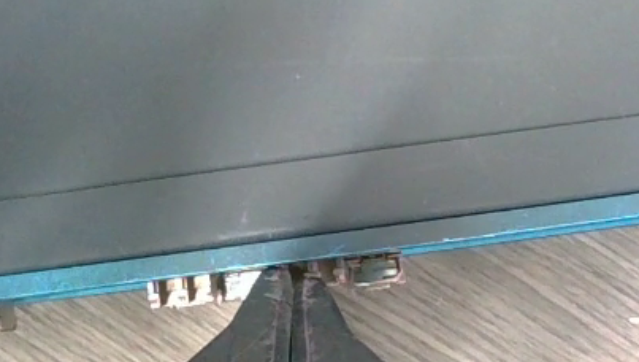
**Question:** Report the depth value at the spot at (363, 127).
**Answer:** About 0.139 m

**Question:** Let me check the distance from the spot at (420, 240) to the spot at (478, 84).
**Answer:** About 0.034 m

**Question:** Is the spot at (478, 84) less than 0.068 m out from the lens? Reply YES or NO.
**Answer:** NO

**Question:** I need to know if the spot at (505, 21) is closer than 0.2 m to the camera. Reply YES or NO.
**Answer:** YES

**Question:** Can you tell how far the spot at (484, 5) is from the camera?
**Answer:** About 0.144 m

